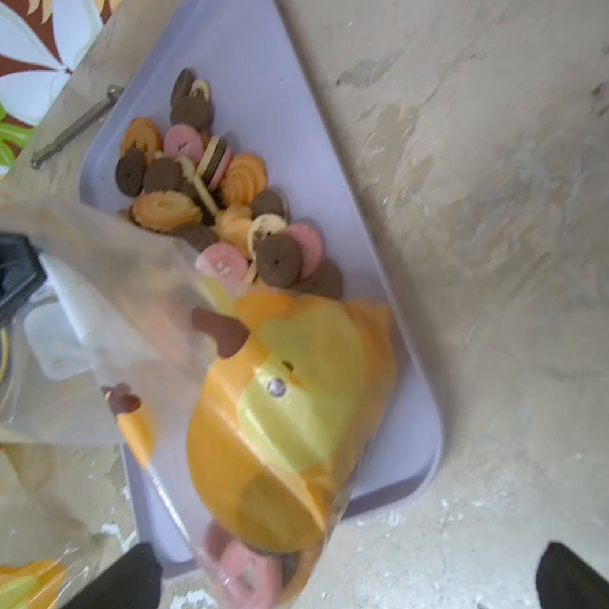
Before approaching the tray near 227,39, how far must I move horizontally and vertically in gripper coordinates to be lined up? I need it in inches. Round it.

4 in left; 6 in up.

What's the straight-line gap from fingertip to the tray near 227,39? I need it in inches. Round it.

13 in.

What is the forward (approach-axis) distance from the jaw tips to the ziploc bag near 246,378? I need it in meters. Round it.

0.06 m.

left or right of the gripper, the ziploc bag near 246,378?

Left.

